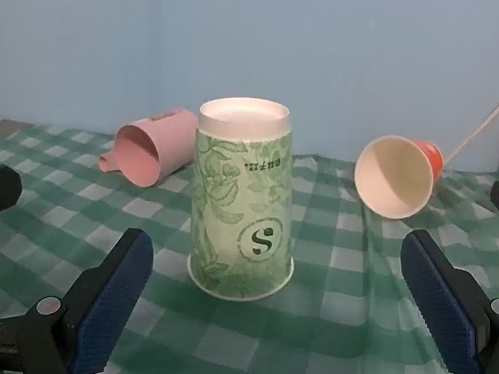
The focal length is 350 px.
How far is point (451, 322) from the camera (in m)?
0.071
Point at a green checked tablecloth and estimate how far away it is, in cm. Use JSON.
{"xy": [338, 336], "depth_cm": 21.2}
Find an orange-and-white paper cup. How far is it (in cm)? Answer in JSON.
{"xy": [398, 173], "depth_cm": 39.1}
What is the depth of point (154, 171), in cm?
40.4
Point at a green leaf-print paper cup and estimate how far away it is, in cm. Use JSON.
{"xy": [242, 205], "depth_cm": 21.7}
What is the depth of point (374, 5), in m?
0.418
